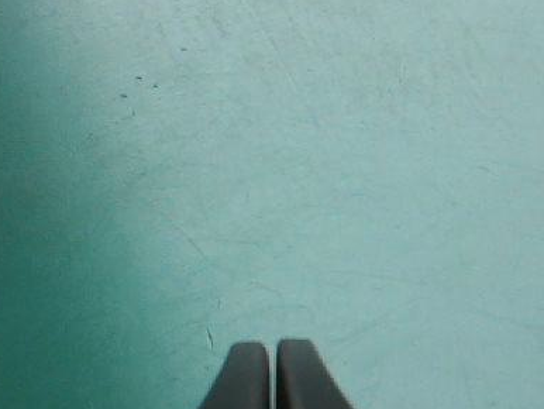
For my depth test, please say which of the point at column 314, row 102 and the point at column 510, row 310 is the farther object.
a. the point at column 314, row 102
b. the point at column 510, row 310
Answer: a.
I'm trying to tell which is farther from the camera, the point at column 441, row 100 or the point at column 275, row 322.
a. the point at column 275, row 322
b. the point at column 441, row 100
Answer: b.
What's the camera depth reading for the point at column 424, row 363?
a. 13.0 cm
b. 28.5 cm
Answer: b.
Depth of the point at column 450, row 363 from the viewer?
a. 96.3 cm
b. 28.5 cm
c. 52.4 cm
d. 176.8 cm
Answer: b.
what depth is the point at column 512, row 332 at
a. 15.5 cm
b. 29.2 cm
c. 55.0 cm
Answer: b.
